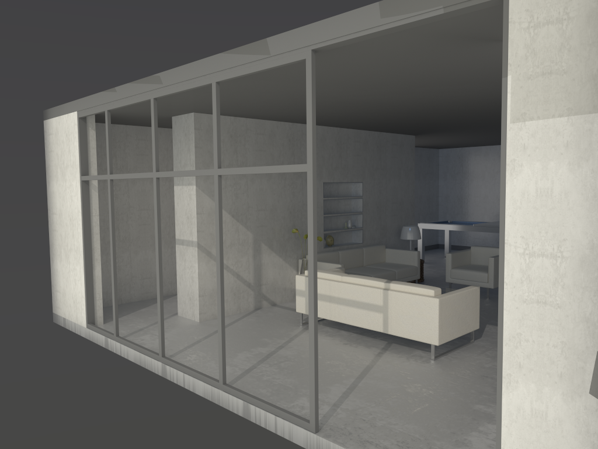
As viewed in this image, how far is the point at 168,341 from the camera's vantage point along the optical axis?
5.48 m

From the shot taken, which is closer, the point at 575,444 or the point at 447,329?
the point at 575,444

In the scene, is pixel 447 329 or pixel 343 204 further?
pixel 343 204

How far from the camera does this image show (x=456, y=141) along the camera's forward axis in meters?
10.6

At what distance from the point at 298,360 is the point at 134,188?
3.85 m

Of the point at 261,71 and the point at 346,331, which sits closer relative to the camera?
the point at 261,71

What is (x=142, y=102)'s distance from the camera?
532cm

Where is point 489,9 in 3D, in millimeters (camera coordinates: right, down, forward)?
(955, -1079, 2603)

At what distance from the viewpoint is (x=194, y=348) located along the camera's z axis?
5257mm

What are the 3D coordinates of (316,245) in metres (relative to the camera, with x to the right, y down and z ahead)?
(0.11, 0.14, 3.34)

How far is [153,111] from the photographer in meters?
4.67

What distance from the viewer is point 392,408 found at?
3785 millimetres

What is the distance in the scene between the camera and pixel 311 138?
3.27m

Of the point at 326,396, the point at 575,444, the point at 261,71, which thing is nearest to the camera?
the point at 575,444

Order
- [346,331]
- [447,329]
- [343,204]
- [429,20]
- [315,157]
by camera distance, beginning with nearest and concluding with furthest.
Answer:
1. [429,20]
2. [315,157]
3. [447,329]
4. [346,331]
5. [343,204]

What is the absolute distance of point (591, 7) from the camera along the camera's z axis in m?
2.09

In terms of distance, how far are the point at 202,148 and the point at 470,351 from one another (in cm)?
373

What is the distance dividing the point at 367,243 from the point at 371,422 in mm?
5065

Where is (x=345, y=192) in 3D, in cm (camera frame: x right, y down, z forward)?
(75, -52, 836)

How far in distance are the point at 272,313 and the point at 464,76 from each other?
379 centimetres

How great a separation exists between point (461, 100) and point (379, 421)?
3425mm

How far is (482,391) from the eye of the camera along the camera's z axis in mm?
4064

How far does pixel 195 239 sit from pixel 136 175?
1433 millimetres
